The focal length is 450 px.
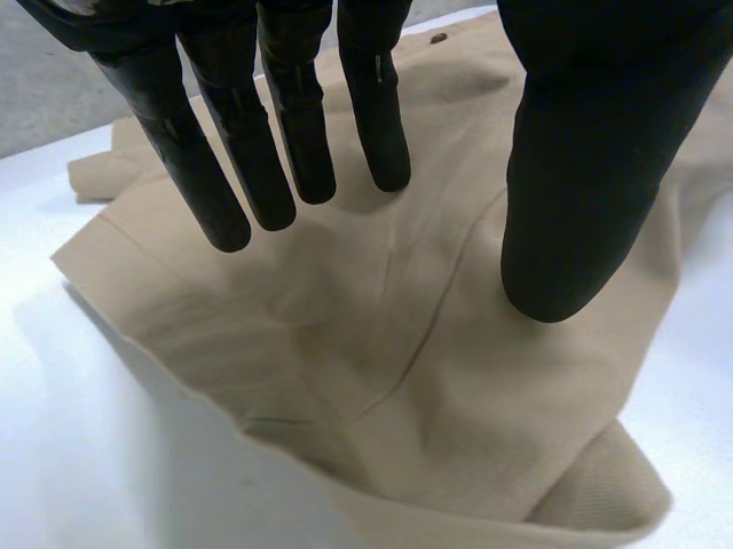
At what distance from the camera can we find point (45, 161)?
0.482 m

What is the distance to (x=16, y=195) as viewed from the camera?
1.355 feet

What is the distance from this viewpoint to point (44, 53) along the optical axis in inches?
19.58

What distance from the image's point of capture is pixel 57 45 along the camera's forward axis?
0.502 metres

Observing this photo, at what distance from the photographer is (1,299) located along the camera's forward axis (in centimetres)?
27.3

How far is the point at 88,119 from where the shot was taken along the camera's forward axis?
1.792ft

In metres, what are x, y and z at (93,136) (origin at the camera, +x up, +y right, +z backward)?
(0.169, -0.327, -0.531)

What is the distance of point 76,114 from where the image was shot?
536mm

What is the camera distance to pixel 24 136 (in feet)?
1.683

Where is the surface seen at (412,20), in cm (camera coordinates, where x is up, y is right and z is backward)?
(46.0, 8.1, -79.4)

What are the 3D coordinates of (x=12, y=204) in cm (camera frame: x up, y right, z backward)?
(6.6, -31.7, -39.7)

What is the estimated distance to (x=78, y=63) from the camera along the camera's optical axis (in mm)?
520
